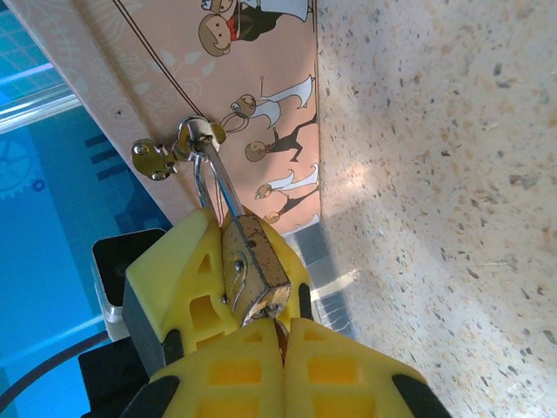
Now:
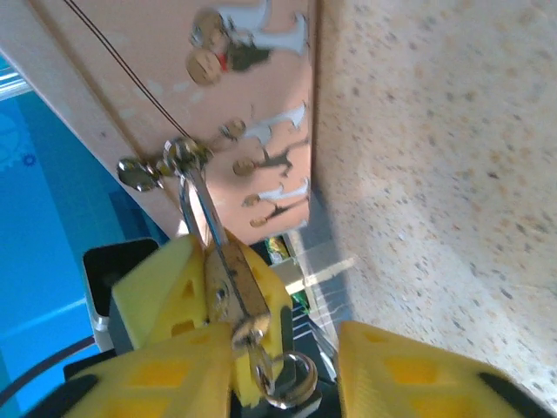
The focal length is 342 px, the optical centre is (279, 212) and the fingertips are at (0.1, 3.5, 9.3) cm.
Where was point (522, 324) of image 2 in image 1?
[490, 304]
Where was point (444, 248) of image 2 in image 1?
[417, 237]
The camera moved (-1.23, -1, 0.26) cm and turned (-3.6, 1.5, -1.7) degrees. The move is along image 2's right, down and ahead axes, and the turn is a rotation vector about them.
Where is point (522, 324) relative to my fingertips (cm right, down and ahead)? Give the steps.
In image 1: (490, 304)
Lens distortion: small
Without the rotation = (490, 304) rotated by (3.6, -1.5, 1.7) degrees = (472, 286)
Parallax in x = 472 - 522 = -50 px
Pixels from centre = 472 - 279 = 193 px
Depth = (focal length × move right - pixels from centre × move ahead) / parallax = (342 × (-1.23) - 193 × 0.26) / (-50) = (-420.66 - 50.18) / (-50) = -470.84 / (-50) = 9.4 cm
Right of the camera = (x - centre x) × depth / focal length = (522 - 279) × 9.4 / 342 = 6.7 cm
Down from the camera = (y - centre y) × depth / focal length = (324 - 212) × 9.4 / 342 = 3.1 cm
Offset = (right, down, depth) - fingertips = (6.7, 3.1, 9.4) - (0.1, 3.5, 9.3) = (6.6, -0.4, 0.1) cm
Between the fingers? no
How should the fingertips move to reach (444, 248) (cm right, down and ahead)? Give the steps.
In image 1: (417, 237)
Lens distortion: small
Without the rotation = (417, 237) rotated by (3.6, -1.5, 1.7) degrees = (406, 219)
Parallax in x = 406 - 444 = -38 px
Pixels from centre = 406 - 279 = 127 px
Depth = (focal length × move right - pixels from centre × move ahead) / parallax = (342 × (-1.23) - 127 × 0.26) / (-38) = (-420.66 - 33.02) / (-38) = -453.68 / (-38) = 11.9 cm
Right of the camera = (x - centre x) × depth / focal length = (444 - 279) × 11.9 / 342 = 5.7 cm
Down from the camera = (y - centre y) × depth / focal length = (248 - 212) × 11.9 / 342 = 1.3 cm
Offset = (right, down, depth) - fingertips = (5.7, 1.3, 11.9) - (0.1, 3.5, 9.3) = (5.6, -2.2, 2.6) cm
Between the fingers? no
